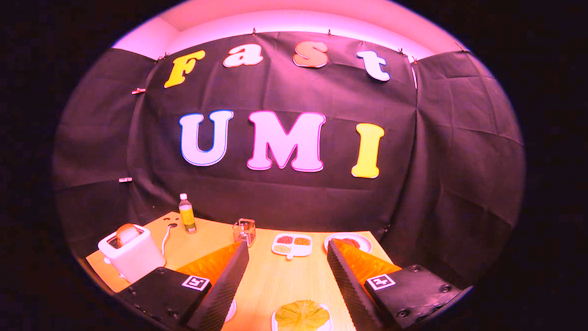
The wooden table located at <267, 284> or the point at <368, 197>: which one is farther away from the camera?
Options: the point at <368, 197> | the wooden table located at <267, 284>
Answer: the point at <368, 197>
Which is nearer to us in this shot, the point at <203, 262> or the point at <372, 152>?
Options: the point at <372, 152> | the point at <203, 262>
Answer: the point at <203, 262>
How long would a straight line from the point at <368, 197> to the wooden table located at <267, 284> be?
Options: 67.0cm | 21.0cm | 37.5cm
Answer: 67.0cm
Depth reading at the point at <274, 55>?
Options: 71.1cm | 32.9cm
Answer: 71.1cm
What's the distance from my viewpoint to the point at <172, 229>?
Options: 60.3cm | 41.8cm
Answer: 60.3cm
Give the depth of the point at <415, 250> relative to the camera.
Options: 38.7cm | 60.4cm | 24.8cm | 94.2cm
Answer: 60.4cm
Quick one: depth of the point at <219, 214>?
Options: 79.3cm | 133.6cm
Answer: 79.3cm
